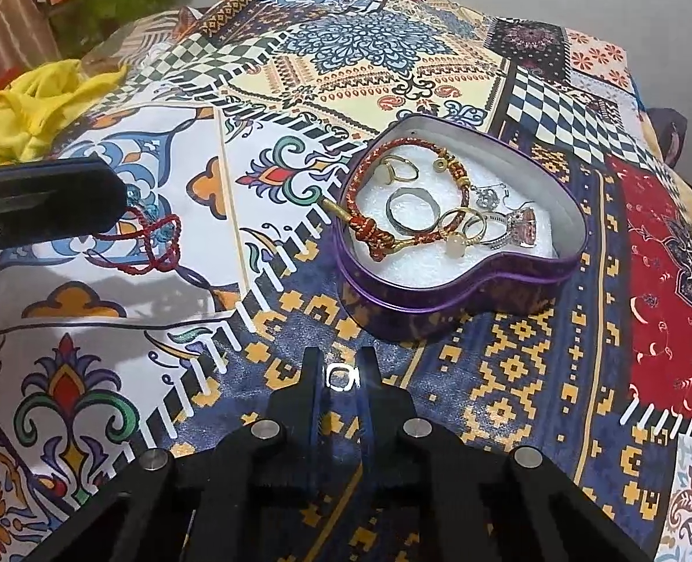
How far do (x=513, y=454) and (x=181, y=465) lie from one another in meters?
0.071

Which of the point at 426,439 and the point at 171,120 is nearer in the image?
the point at 426,439

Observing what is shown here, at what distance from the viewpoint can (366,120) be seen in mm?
170

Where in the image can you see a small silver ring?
(343,377)

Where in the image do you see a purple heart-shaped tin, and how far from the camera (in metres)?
[460, 289], 0.097 metres

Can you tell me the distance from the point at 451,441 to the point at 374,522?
36 millimetres

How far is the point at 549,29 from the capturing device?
0.399 meters

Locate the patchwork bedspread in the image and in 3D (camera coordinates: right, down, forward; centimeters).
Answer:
(518,381), at (5.4, 3.2, 10.0)

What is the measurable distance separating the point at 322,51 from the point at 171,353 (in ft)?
0.662

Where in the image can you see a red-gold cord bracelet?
(373, 225)

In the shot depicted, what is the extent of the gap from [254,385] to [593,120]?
0.280 metres

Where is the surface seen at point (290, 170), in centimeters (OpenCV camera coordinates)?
(-2.5, -4.9, 15.5)

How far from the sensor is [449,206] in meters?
0.120

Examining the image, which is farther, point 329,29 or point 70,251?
point 329,29

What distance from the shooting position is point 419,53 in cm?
19.3

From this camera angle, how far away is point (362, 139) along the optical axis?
165 mm

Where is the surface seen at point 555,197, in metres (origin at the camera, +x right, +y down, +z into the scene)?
(0.078, -0.030, 0.114)

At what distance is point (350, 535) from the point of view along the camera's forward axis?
0.079 meters

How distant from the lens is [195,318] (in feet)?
0.389

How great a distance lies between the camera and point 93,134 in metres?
0.144

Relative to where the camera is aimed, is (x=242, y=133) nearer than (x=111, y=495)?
No

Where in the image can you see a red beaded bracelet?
(153, 242)
